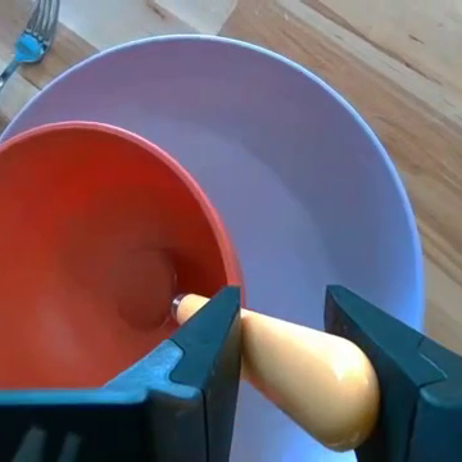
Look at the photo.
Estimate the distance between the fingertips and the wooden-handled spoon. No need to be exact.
The wooden-handled spoon lies roughly 3 cm from the fingertips.
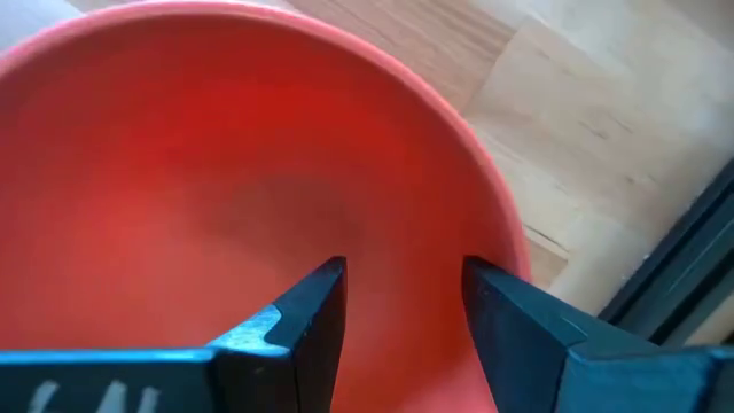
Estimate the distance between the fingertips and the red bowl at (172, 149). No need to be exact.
The red bowl at (172, 149) lies roughly 9 cm from the fingertips.
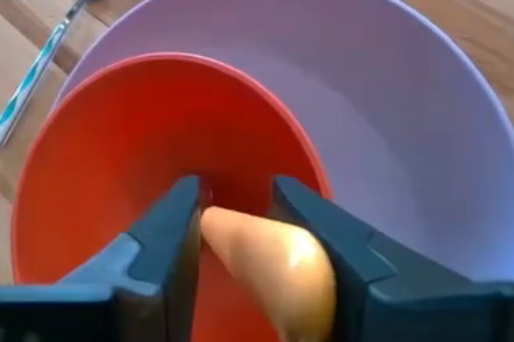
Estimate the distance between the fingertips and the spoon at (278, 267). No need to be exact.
The spoon at (278, 267) lies roughly 4 cm from the fingertips.
